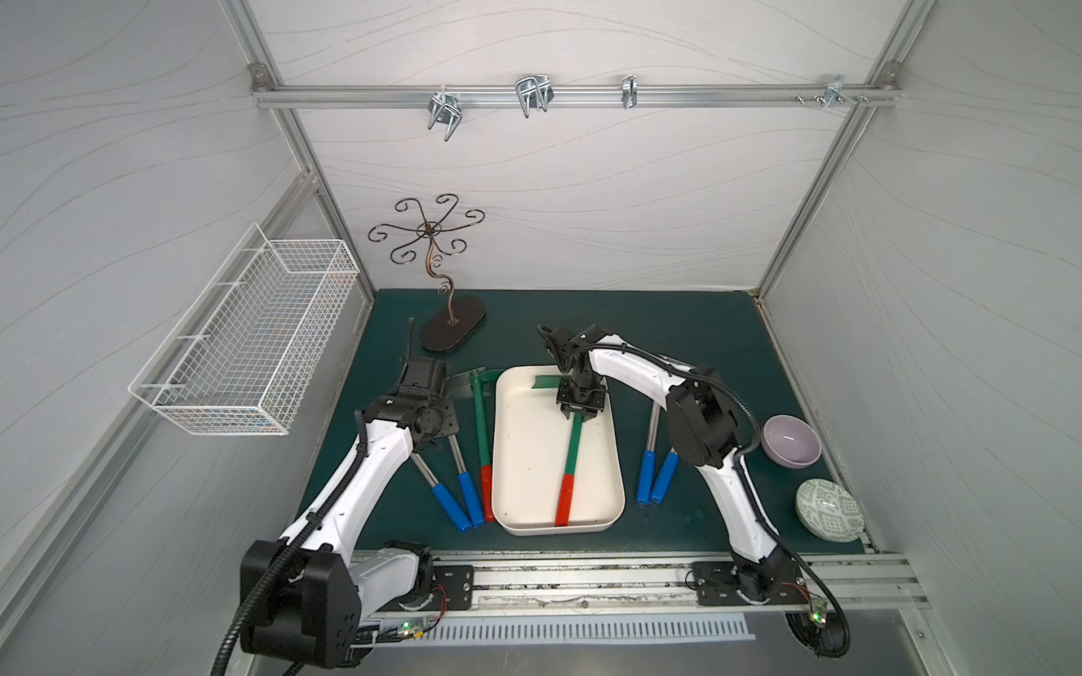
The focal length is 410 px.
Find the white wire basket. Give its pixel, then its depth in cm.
(244, 357), 69.9 cm
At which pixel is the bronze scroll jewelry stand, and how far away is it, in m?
(448, 325), 1.141 m
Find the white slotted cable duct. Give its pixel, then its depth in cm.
(446, 627), 71.8 cm
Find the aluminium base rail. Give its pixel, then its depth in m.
(512, 583), 0.764 m
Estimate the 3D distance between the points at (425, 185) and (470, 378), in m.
0.482
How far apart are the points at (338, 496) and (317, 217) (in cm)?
79.5
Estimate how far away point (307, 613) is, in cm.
39.2
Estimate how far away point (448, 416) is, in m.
0.764
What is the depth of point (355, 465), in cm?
48.6
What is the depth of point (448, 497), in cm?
84.5
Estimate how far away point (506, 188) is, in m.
1.002
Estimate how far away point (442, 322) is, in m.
1.148
